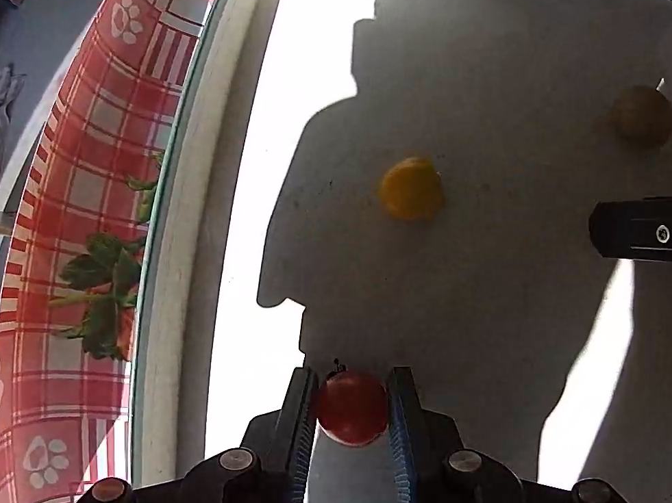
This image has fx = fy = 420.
Query: will need to grip the yellow fruit near <411, 191>, how wide is it
1) 0.019 m 2) 0.033 m
Result: 1) 0.019 m
Query: How far from the red cherry tomato near <350, 404> is the yellow fruit near <411, 191>?
1) 0.208 m 2) 0.095 m 3) 0.064 m 4) 0.141 m
Result: 3) 0.064 m
Query: How far back from the lens is the red cherry tomato near <350, 404>?
1) 0.032 m 2) 0.061 m 3) 0.115 m 4) 0.017 m
Result: 3) 0.115 m
